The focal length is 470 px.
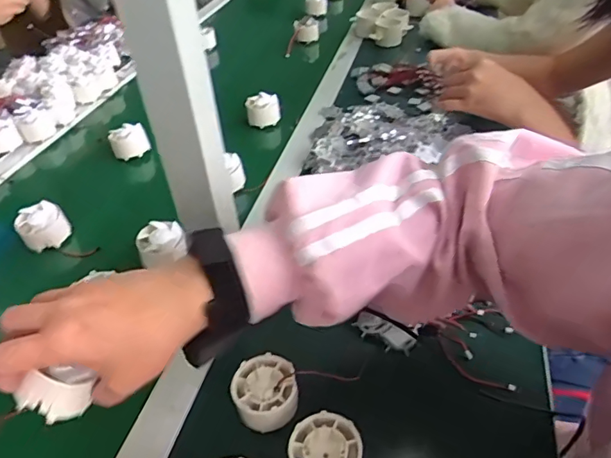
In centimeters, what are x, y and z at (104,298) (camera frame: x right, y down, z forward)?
(-12.1, 4.2, 28.5)

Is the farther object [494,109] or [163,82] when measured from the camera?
[494,109]

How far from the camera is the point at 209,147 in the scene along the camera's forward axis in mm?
384

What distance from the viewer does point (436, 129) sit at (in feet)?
2.284

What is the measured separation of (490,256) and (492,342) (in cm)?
15.9

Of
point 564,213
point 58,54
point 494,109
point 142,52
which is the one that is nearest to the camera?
point 564,213

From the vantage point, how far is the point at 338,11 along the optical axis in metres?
1.363

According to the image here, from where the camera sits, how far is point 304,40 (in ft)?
3.535

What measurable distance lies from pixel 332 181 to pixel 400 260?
74mm

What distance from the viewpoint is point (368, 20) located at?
1061mm

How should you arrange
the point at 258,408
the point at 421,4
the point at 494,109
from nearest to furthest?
the point at 258,408 → the point at 494,109 → the point at 421,4

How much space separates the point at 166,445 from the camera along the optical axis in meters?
0.397

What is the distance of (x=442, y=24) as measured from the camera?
39.55 inches

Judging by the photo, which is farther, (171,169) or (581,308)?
(171,169)

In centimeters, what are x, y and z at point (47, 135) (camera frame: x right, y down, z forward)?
(-44.0, -16.0, 80.7)

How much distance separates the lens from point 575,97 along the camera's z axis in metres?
0.886

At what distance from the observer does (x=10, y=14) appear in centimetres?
93.4

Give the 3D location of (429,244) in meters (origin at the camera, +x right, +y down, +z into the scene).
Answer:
(0.081, 0.010, 0.311)

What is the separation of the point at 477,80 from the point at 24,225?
0.576 metres

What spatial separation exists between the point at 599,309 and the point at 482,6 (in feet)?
3.819

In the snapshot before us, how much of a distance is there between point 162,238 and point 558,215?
0.401m

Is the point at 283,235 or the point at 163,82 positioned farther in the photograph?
the point at 163,82

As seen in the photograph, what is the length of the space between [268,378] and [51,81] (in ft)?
2.585
